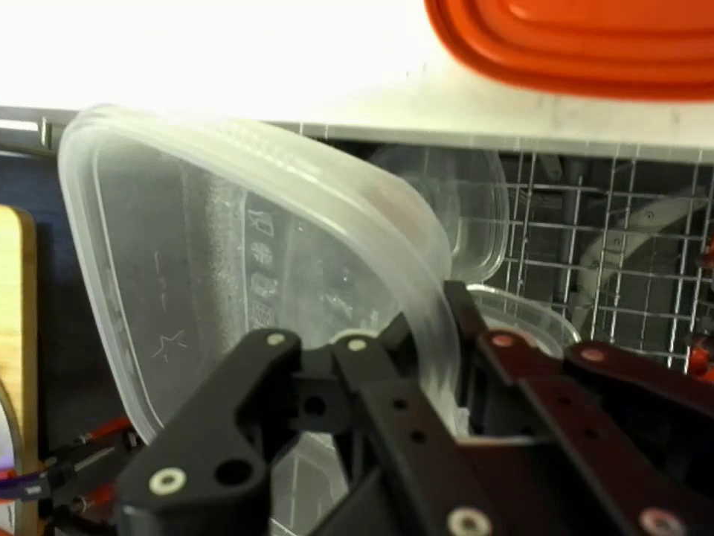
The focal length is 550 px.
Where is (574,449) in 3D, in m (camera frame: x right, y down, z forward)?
(0.034, 0.029, 0.087)

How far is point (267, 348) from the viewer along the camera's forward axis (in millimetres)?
121

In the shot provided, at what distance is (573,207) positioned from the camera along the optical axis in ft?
1.896

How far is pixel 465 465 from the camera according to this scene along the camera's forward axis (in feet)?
0.262

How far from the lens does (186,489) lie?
82mm

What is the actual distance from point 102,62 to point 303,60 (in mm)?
115

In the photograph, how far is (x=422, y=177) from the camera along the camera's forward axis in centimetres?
56.1

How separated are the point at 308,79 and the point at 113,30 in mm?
115

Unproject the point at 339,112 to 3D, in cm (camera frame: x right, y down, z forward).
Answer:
(-0.9, -7.6, 26.4)

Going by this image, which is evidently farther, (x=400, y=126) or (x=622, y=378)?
(x=400, y=126)

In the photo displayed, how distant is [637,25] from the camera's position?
21.7 centimetres

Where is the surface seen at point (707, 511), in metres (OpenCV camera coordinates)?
(0.046, 0.032, 0.073)

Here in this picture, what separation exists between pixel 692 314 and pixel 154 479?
1.995ft

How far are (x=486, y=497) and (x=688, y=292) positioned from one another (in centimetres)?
59.4

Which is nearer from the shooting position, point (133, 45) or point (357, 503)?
point (357, 503)

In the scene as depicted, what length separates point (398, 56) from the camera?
0.256 m

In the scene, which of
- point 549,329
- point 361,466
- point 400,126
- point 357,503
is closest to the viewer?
point 357,503

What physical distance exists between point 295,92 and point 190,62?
6.0 centimetres

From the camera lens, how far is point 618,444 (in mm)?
88

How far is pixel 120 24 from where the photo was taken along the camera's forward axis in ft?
0.947

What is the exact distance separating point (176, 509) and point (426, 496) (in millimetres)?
36

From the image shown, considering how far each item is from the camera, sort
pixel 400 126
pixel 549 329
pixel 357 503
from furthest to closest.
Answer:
pixel 549 329, pixel 400 126, pixel 357 503
